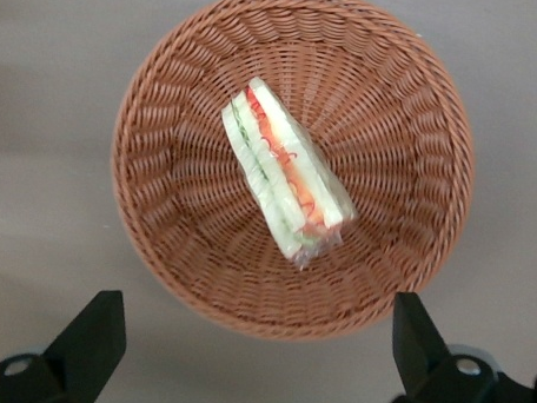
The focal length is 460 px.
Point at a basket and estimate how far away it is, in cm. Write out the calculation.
Pixel: (411, 147)
Endpoints: (149, 266), (436, 58)
Size in pixels = √((436 − 149)² + (266 − 58)²) = 354 px
True size ≈ 29.3 cm
Depth = focal length × true size / size in pixels = 460 × 29.3 / 354 = 38.1 cm
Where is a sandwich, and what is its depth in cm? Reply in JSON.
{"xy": [284, 172], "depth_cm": 32.4}
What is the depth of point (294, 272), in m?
0.429
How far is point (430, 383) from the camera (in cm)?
9.9
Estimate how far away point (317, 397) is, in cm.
46.8
